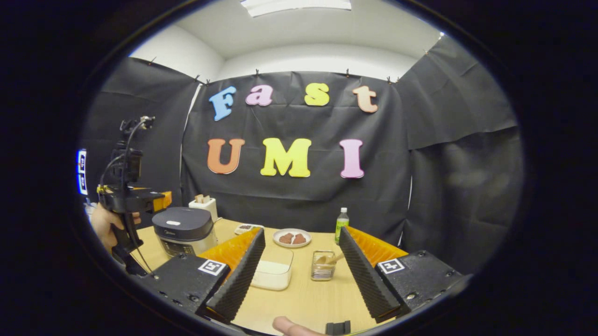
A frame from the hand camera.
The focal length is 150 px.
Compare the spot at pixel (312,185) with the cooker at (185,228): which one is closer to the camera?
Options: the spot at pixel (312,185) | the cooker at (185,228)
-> the cooker at (185,228)
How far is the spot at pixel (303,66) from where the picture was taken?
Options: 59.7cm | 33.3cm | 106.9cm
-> 106.9cm
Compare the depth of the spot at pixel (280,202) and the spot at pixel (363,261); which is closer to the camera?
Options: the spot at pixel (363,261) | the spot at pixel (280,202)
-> the spot at pixel (363,261)
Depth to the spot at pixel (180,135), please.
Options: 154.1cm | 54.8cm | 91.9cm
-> 91.9cm
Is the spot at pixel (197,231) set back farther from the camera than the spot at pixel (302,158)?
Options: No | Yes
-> No
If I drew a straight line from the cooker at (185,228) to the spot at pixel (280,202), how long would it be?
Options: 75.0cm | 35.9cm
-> 75.0cm
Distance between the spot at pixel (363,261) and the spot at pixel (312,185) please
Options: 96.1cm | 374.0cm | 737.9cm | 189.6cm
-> 96.1cm
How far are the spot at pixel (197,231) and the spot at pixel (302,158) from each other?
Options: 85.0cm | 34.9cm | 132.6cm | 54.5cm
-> 85.0cm
